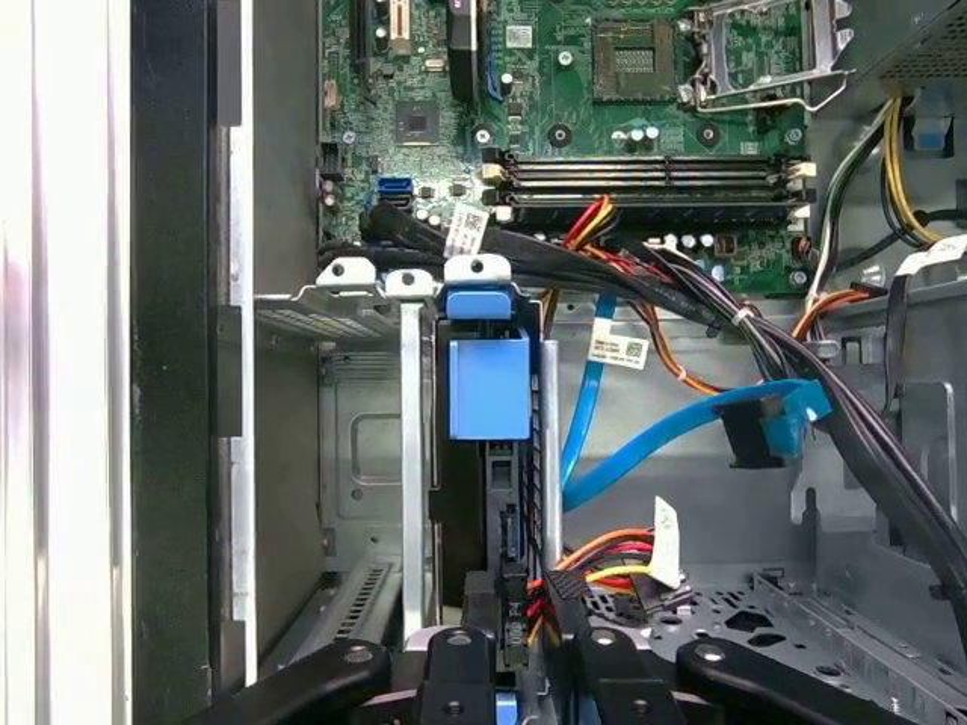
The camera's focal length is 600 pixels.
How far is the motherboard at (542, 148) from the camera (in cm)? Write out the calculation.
Real size ≈ 24.2 cm
Opposite edges: (319, 148), (806, 148)
Apparent size = 806 − 319 = 487 px
Distance from the camera = focal length × real size / apparent size = 600 × 24.2 / 487 = 29.8 cm
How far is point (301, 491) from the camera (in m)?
0.264
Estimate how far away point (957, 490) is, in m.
0.210
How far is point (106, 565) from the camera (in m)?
0.312
